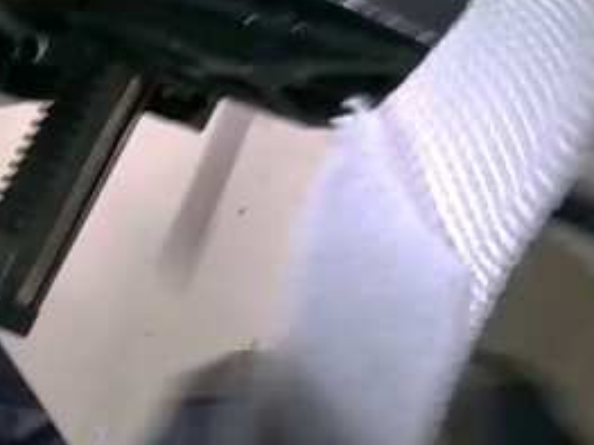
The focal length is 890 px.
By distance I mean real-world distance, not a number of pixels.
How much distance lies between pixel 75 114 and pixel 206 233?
0.046 meters

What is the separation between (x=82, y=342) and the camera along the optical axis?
0.636 ft

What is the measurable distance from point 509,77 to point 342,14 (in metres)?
0.022

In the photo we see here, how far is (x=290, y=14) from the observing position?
9.8 centimetres

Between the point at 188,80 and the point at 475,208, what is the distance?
0.051 meters

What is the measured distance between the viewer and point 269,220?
0.525 feet

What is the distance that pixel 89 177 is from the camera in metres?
0.136

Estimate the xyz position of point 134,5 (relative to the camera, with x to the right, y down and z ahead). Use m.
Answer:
(-0.020, -0.027, 0.112)

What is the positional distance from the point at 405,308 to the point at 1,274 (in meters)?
0.072

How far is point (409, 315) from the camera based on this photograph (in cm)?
8.2

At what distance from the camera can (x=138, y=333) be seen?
18.1 cm

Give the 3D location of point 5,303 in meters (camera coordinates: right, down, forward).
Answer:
(-0.044, 0.012, 0.131)

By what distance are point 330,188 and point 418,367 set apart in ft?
0.073

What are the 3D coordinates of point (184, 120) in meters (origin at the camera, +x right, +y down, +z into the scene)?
(-0.019, -0.016, 0.146)

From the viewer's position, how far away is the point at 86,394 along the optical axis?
7.41 inches

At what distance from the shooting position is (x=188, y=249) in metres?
0.176

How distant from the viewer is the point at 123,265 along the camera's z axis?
0.626 feet
